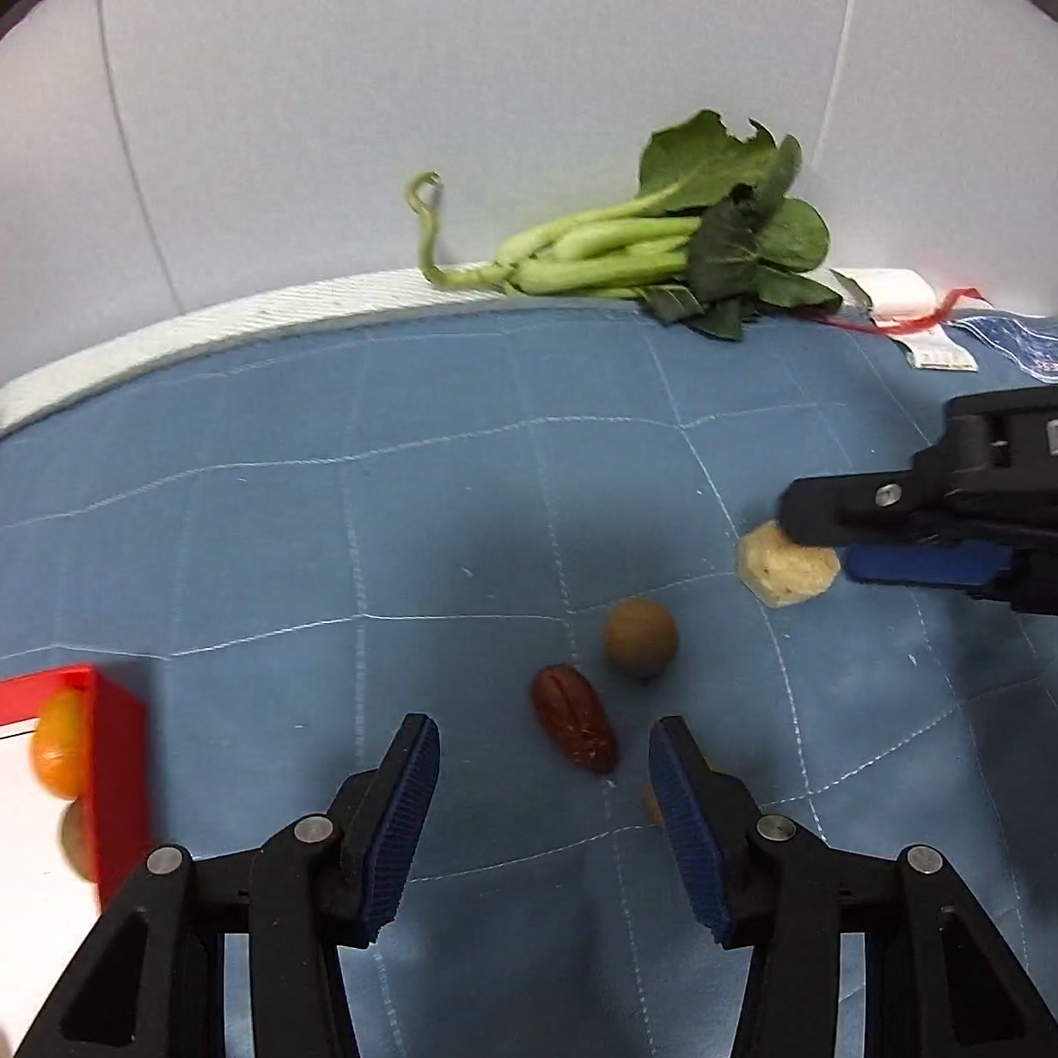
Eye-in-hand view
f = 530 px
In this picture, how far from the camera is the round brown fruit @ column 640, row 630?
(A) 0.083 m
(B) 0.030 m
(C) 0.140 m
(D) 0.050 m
(C)
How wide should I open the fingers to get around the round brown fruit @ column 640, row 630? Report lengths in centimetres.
2.1 cm
